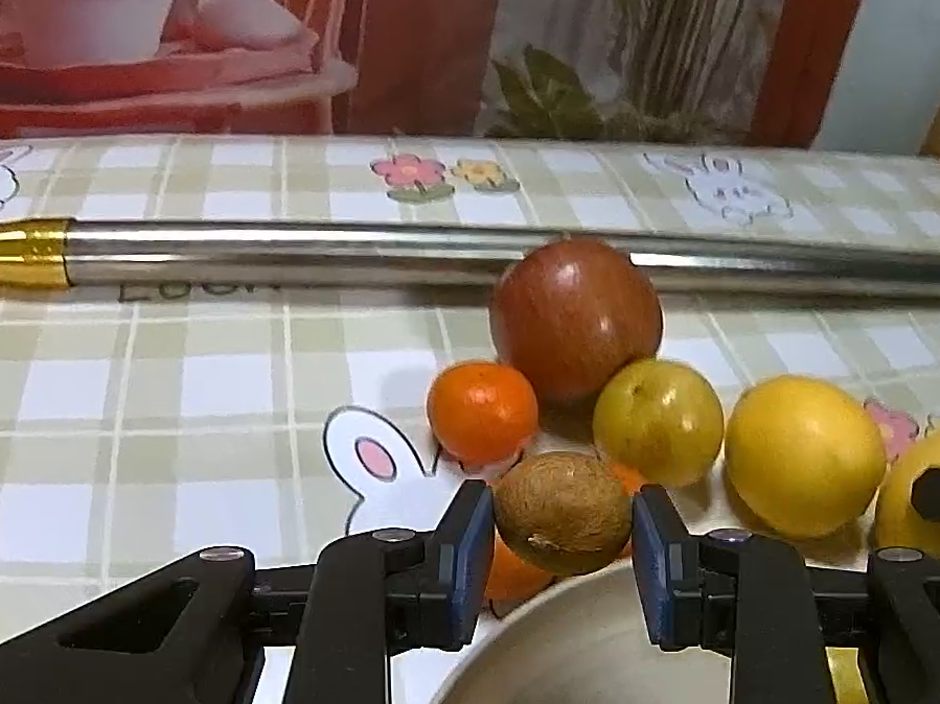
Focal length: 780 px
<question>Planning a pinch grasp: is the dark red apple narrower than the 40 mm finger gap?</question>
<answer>nope</answer>
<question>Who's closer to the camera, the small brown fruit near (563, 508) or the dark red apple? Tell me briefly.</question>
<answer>The small brown fruit, it seems.</answer>
